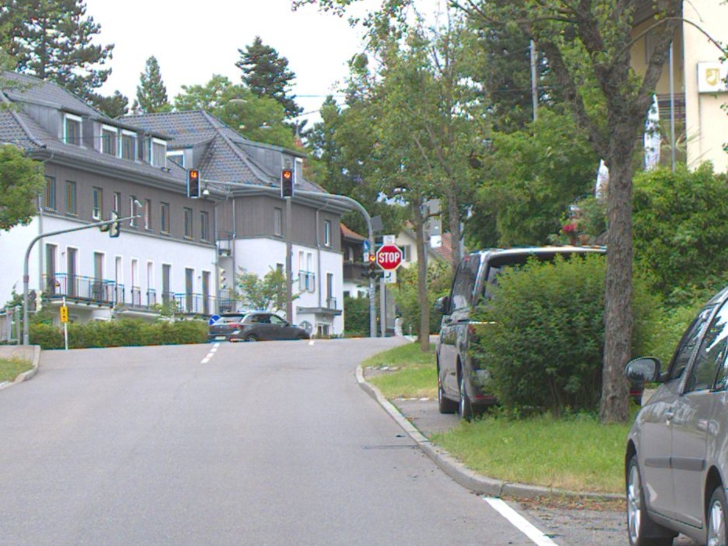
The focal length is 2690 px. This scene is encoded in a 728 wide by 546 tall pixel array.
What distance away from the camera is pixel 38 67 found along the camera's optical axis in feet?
121

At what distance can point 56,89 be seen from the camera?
37.3 m

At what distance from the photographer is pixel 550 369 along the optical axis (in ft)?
81.5

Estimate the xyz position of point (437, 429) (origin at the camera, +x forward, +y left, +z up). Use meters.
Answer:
(28.71, -0.78, -1.65)

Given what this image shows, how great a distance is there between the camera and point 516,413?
83.1 ft

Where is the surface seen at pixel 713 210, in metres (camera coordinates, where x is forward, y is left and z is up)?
(41.28, -5.32, 0.94)

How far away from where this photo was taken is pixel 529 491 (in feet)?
63.0

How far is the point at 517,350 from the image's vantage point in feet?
82.4

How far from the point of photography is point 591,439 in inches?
861

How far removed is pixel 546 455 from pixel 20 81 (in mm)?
17677

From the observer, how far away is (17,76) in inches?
1483

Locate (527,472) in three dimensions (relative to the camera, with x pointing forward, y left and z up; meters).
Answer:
(20.14, -1.22, -1.48)

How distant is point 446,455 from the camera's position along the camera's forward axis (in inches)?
973
